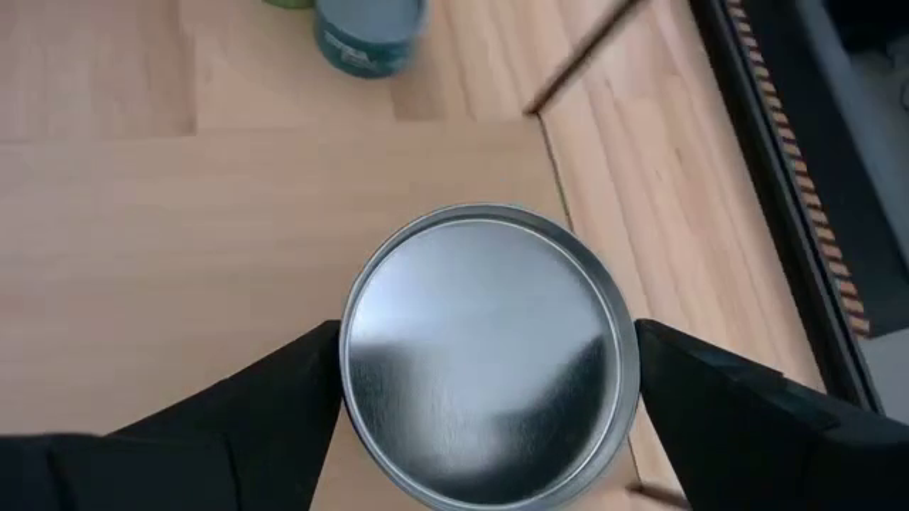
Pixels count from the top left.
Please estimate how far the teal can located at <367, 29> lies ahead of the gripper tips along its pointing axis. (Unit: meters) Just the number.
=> 0.196
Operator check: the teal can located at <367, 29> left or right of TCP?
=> left
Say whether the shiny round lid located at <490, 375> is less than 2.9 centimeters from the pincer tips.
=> yes
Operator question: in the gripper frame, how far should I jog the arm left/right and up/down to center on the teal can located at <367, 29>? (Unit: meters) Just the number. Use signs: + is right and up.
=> (-0.059, 0.087)
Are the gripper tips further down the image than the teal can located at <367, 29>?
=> yes
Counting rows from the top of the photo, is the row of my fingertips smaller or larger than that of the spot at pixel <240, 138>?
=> larger
